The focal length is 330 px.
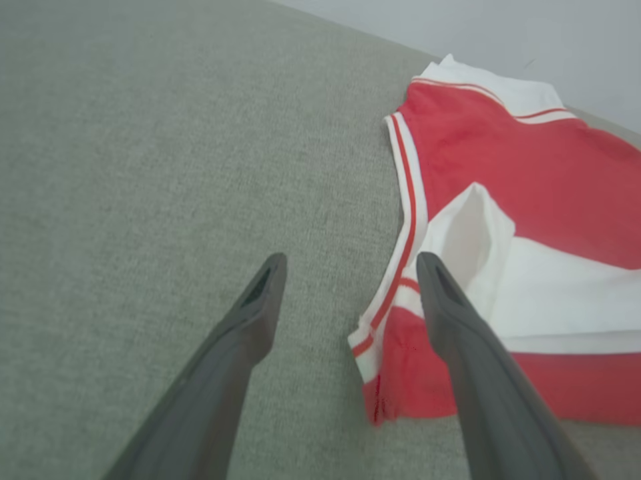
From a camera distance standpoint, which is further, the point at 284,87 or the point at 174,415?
the point at 284,87

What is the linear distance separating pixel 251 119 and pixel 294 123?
0.082 feet

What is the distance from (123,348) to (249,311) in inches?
2.63

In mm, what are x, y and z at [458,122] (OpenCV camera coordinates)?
(97, -83, 222)

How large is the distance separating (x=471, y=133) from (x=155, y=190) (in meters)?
0.20

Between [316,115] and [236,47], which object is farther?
[236,47]

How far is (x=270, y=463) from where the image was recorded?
106 millimetres

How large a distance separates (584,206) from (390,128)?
146 mm

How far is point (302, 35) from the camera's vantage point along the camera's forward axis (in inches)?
11.79

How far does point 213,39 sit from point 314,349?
246 mm

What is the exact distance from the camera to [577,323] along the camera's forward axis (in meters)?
0.14

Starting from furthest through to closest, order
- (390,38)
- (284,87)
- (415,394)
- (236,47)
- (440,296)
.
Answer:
1. (390,38)
2. (236,47)
3. (284,87)
4. (415,394)
5. (440,296)

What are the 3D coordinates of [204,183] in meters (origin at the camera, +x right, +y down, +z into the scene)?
(-0.056, -0.027, 0.163)

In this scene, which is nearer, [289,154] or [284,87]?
[289,154]

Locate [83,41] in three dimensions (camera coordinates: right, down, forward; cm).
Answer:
(-15.6, -13.1, 22.2)

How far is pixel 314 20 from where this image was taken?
0.34 metres

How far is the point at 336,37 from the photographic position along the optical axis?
0.32m

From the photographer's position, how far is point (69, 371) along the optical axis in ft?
0.37

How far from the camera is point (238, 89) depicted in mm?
213

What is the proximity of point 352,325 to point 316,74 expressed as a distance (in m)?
0.20

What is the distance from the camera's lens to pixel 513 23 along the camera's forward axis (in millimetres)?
500

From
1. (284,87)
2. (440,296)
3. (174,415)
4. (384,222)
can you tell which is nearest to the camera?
(174,415)

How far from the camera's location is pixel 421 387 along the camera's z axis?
12.0 cm
